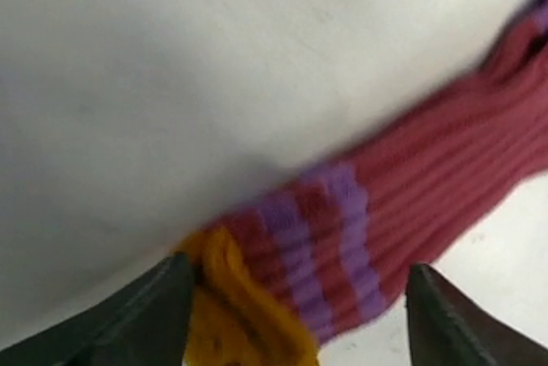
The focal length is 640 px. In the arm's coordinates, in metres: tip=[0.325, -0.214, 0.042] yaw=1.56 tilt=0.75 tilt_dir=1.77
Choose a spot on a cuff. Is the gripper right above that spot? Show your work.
Cuff: at (236, 324)
Spot straight below the gripper: (221, 205)
Offset right in the picture ≈ -0.011 m, after correcting for the viewing angle (in raw pixels, the point is right of the landing spot)
Offset up in the picture ≈ -0.024 m
Picture right, in the arm's axes = (cos(yaw), sin(yaw)) = (cos(1.56), sin(1.56)) = (0.011, 1.000)
Picture up, in the arm's axes = (-sin(yaw), cos(yaw)) = (-1.000, 0.011)
Move = offset right · picture right + offset up · picture up = -0.011 · (0.011, 1.000) + (-0.024) · (-1.000, 0.011) = (0.024, -0.011) m
Target = tip + move = (0.325, -0.214) + (0.024, -0.011) = (0.349, -0.225) m
Distance to move = √(0.024² + (-0.011)²) = 0.026 m
Lined up (within 0.02 m)? 0.026 ≥ 0.02, so no
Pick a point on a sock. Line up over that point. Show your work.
Sock: at (488, 169)
Spot straight below the gripper: (221, 205)
Offset right in the picture ≈ 0.098 m
Offset up in the picture ≈ -0.032 m, after correcting for the viewing angle (in raw pixels, the point is above the landing spot)
Picture right, in the arm's axes = (cos(yaw), sin(yaw)) = (cos(1.56), sin(1.56)) = (0.011, 1.000)
Picture up, in the arm's axes = (-sin(yaw), cos(yaw)) = (-1.000, 0.011)
Move = offset right · picture right + offset up · picture up = 0.098 · (0.011, 1.000) + (-0.032) · (-1.000, 0.011) = (0.033, 0.098) m
Target = tip + move = (0.325, -0.214) + (0.033, 0.098) = (0.358, -0.116) m
Distance to move = √(0.033² + 0.098²) = 0.103 m
Lined up before moving (within 0.02 m)? 0.103 ≥ 0.02, so no
